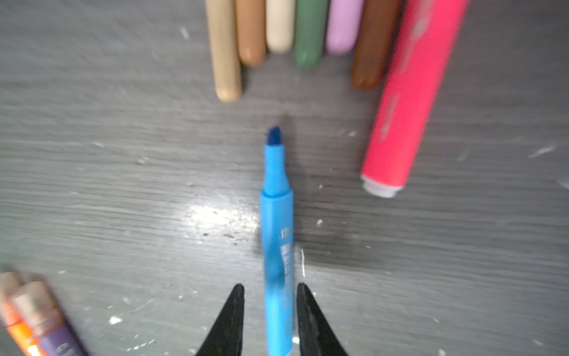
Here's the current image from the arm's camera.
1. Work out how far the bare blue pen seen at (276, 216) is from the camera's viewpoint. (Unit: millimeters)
approximately 85 millimeters
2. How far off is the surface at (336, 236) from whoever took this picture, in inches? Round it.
approximately 4 inches
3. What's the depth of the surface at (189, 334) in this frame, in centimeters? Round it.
approximately 14 centimeters
